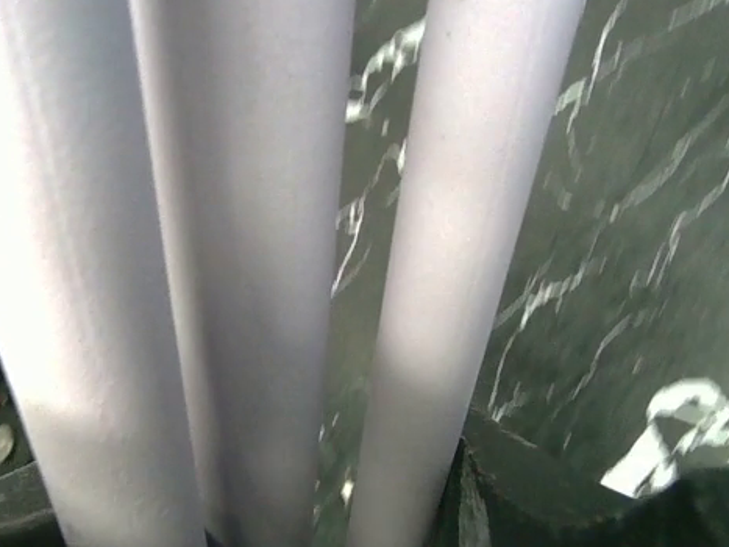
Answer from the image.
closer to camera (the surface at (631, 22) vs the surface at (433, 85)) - The surface at (433, 85)
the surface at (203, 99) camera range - 0.06 m
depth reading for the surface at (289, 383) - 0.08 m
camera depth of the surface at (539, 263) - 0.24 m
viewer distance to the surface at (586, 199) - 0.24 m
